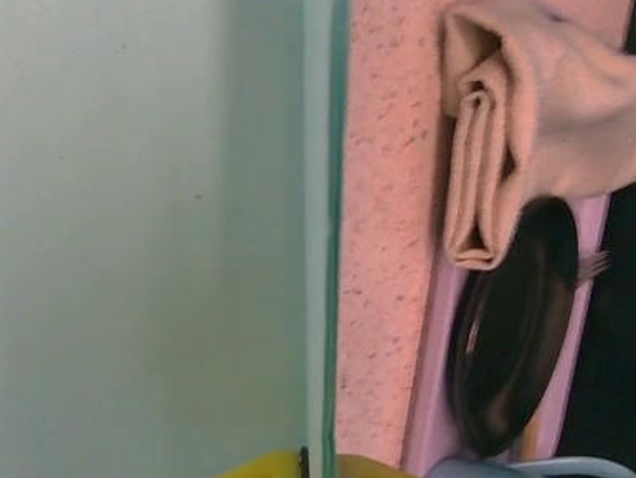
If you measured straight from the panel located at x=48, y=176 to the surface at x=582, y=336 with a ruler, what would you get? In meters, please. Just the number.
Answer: 0.436
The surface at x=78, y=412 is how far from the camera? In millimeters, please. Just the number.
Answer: 166
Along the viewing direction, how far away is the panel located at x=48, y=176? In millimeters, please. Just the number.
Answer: 148
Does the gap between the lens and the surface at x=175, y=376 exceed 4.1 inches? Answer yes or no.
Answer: Yes
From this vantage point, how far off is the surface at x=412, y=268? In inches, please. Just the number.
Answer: 11.5
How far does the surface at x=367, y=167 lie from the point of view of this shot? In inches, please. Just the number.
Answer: 9.8
